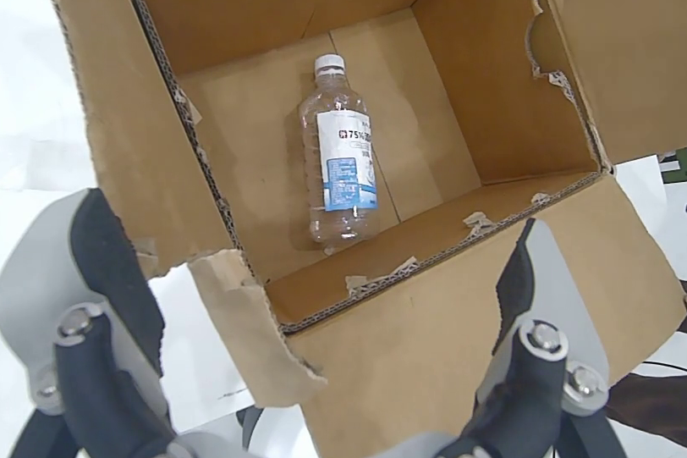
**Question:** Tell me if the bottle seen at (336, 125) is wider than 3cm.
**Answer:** yes

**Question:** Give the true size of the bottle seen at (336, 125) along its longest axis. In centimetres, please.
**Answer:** 19cm

